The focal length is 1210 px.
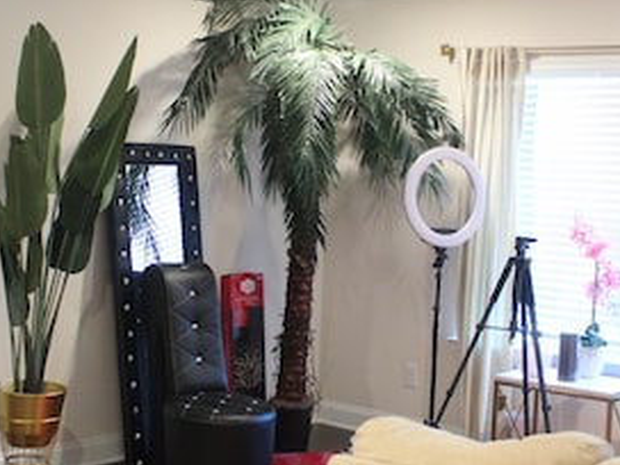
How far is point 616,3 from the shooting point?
19.1 feet

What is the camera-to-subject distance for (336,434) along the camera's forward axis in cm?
673

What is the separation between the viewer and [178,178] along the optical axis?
615 cm

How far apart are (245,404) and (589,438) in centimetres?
258

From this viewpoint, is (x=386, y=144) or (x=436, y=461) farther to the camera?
(x=386, y=144)

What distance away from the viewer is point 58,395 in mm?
5085

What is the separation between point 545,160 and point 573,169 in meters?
0.16

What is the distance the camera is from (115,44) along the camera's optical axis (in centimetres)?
591

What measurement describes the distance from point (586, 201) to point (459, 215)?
27.5 inches

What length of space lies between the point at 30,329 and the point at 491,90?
2602 millimetres

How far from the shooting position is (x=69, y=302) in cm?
577

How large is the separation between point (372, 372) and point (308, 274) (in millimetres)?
908

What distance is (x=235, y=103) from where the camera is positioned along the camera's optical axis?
21.2 ft

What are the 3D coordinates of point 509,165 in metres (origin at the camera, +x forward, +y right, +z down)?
(6.19, 1.02, -0.34)

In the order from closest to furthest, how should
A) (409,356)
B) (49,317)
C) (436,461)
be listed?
(436,461) < (49,317) < (409,356)

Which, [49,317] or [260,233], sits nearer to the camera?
[49,317]

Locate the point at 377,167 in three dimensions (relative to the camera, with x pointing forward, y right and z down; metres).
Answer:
(6.21, 0.35, -0.33)

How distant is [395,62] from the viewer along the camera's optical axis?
610 cm

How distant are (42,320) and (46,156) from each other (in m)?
0.70

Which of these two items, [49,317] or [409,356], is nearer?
[49,317]

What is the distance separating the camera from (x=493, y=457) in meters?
2.79

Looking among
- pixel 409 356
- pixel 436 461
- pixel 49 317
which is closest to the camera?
pixel 436 461

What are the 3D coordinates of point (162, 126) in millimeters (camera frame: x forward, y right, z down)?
(6145, -741, -533)
